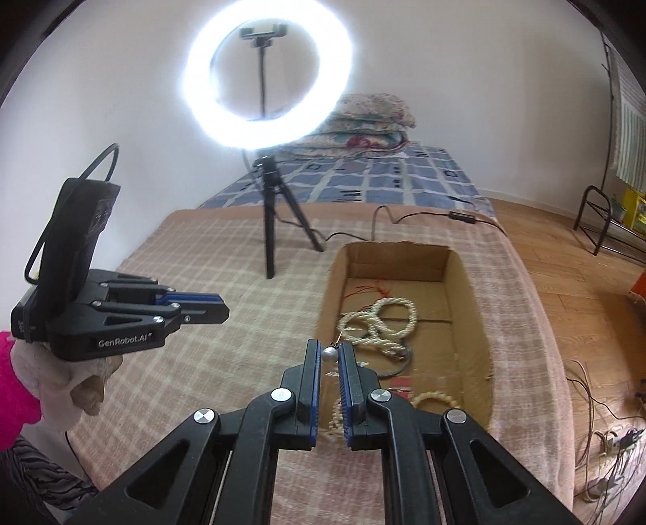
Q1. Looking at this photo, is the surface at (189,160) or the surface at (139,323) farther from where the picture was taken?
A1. the surface at (189,160)

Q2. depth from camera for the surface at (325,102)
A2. 27 cm

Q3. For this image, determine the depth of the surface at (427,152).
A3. 116 cm

